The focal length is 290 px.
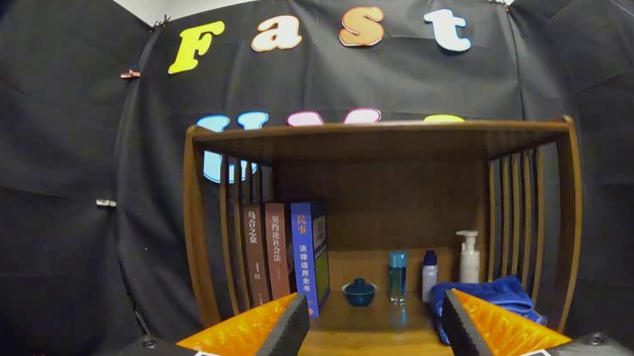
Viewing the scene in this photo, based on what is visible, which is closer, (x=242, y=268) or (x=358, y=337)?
(x=358, y=337)

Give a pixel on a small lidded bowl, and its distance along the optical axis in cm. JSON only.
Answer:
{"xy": [360, 292], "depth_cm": 55.1}

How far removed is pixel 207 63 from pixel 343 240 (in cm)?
106.5

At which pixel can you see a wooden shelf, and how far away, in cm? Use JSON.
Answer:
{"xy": [379, 135], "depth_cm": 36.8}

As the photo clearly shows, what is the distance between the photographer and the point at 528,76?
0.890 metres

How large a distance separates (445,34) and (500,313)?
4.185ft

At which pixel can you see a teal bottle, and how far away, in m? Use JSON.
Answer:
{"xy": [397, 277], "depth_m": 0.549}

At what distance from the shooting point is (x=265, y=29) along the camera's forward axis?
1.140 meters

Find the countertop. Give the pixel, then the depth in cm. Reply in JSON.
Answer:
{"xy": [379, 337], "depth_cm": 41.0}

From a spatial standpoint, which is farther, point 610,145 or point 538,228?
point 610,145

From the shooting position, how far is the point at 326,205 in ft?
2.268

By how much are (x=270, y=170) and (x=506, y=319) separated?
64.3cm

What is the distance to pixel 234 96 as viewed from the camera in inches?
43.57

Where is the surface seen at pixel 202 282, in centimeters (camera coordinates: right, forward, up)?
(-17.1, 36.7, -16.7)

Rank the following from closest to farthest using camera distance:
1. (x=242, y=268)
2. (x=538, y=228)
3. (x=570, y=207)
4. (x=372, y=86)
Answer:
(x=570, y=207)
(x=538, y=228)
(x=242, y=268)
(x=372, y=86)

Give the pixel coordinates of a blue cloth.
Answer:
[489, 298]

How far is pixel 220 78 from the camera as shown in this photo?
1130 millimetres

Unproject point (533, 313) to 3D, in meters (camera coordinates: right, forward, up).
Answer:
(0.331, 0.315, -0.257)

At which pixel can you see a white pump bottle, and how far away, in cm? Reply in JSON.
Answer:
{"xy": [469, 256], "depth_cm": 52.4}

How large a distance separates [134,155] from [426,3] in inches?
61.75

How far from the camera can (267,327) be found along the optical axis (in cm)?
11.1

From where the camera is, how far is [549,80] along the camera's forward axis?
0.815m

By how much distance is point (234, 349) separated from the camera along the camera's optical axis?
0.088m
